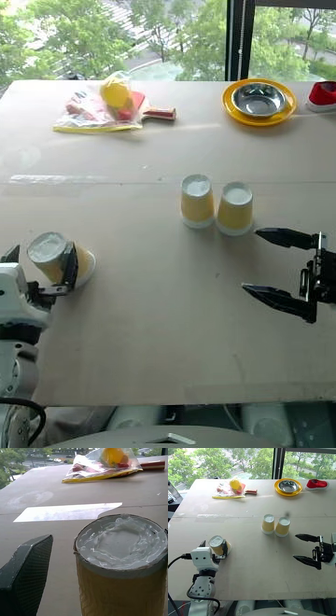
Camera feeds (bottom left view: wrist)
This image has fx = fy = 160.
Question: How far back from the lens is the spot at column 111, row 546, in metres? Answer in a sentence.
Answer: The distance between the camera and the spot at column 111, row 546 comes out to 0.086m.

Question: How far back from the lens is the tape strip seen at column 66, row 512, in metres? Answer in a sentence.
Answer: The distance between the camera and the tape strip seen at column 66, row 512 comes out to 0.340m.

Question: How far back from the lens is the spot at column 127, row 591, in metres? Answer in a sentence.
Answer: The distance between the camera and the spot at column 127, row 591 comes out to 0.074m.

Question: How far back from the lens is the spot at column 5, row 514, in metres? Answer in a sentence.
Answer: The distance between the camera and the spot at column 5, row 514 comes out to 0.378m.

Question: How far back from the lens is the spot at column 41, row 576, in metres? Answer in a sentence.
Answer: The distance between the camera and the spot at column 41, row 576 comes out to 0.080m.

